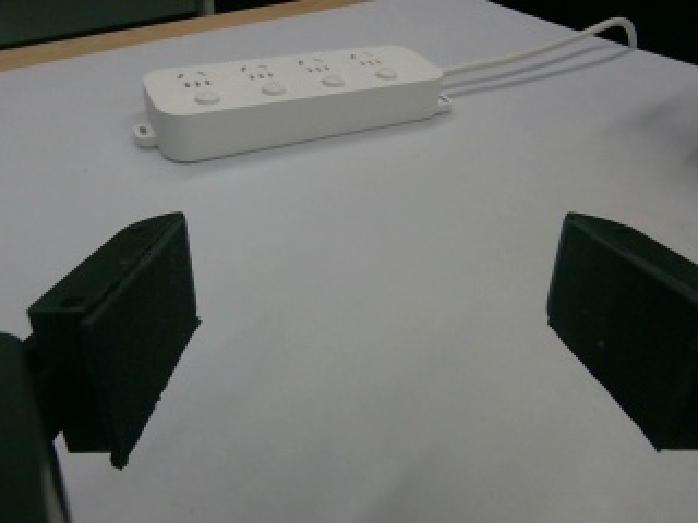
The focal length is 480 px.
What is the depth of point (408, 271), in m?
0.235
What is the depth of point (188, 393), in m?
0.177
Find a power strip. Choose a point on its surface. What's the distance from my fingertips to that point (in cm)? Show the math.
Where the fingertips would meet: pixel (361, 241), depth ≈ 10.8 cm
Power strip: pixel (295, 99), depth ≈ 29.2 cm
Forward = object depth - fingertip depth = 29.2 - 10.8 = 18.4 cm
Right of the fingertips ≈ -3.3 cm
Down from the fingertips ≈ -9.6 cm
Total distance = √(forward² + right² + down²) = √(18.4² + (-3.3)² + (-9.6)²) = 21.0 cm
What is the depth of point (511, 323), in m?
0.215
